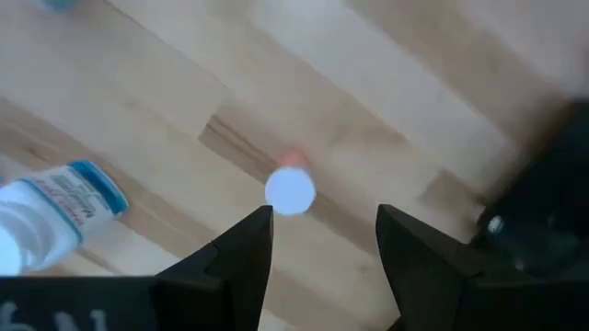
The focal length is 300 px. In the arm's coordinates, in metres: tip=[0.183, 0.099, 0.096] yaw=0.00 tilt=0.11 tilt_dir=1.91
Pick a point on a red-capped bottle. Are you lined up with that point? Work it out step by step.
Red-capped bottle: pixel (290, 191)
Going straight down, the gripper lands at: (319, 154)
Error right in the image ≈ -0.018 m
Error up in the image ≈ -0.008 m
Image right, in the arm's axes = (cos(yaw), sin(yaw)) = (cos(0.00), sin(0.00)) = (1.000, 0.000)
Image up, in the arm's axes = (-sin(yaw), cos(yaw)) = (0.000, 1.000)
Move = error right · image right + error up · image up = -0.018 · (1.000, 0.000) + (-0.008) · (0.000, 1.000) = (-0.018, -0.008) m
New position = tip + move = (0.183, 0.099) + (-0.018, -0.008) = (0.165, 0.091) m
Distance to move = √((-0.018)² + (-0.008)²) = 0.01970 m
Lined up (within 0.02 m)? 0.01970 < 0.02, so yes
